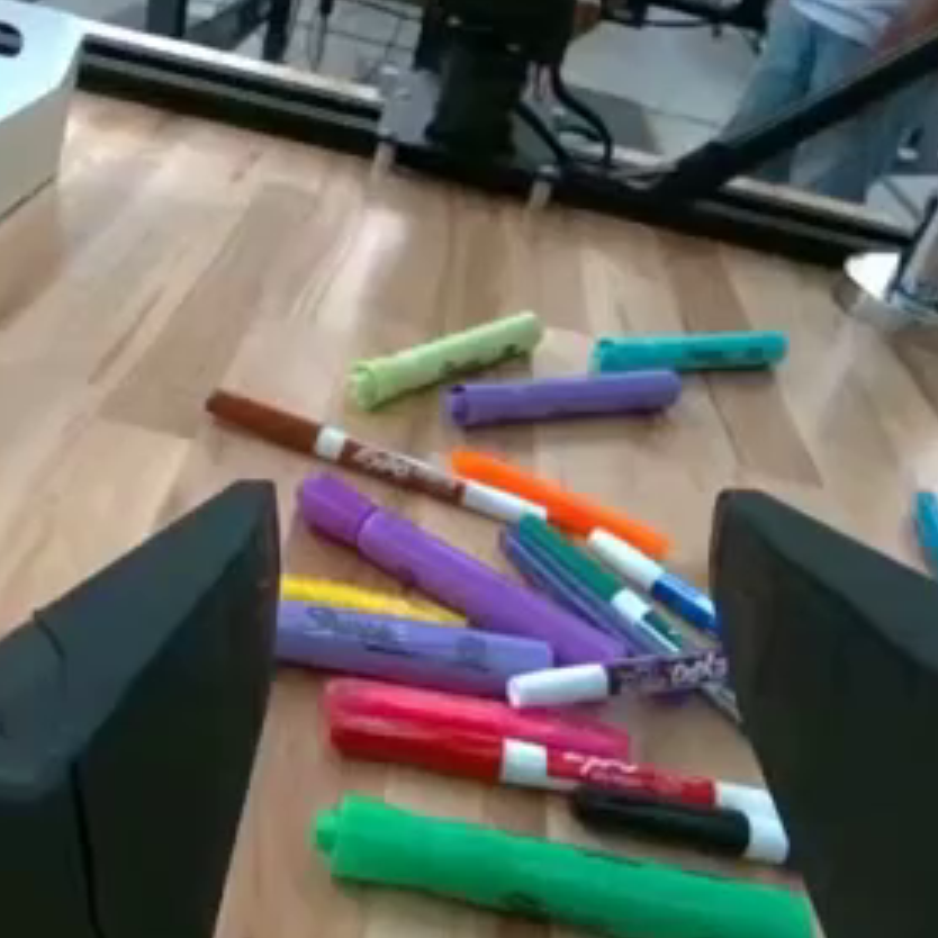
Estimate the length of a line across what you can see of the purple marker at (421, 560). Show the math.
True size ≈ 11.2 cm
Opposite edges: (301, 491), (593, 660)
Size in the image = sqrt((593 - 301)^2 + (660 - 491)^2) = 337 px
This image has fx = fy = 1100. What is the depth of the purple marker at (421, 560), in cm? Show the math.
Distance = focal length * true size / size in the image = 1100 * 11.2 / 337 = 36.6 cm
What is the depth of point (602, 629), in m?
0.354
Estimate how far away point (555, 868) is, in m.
0.257
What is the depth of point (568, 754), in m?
0.292
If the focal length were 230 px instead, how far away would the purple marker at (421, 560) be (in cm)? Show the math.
Distance = focal length * true size / size in the image = 230 * 11.2 / 337 = 7.6 cm
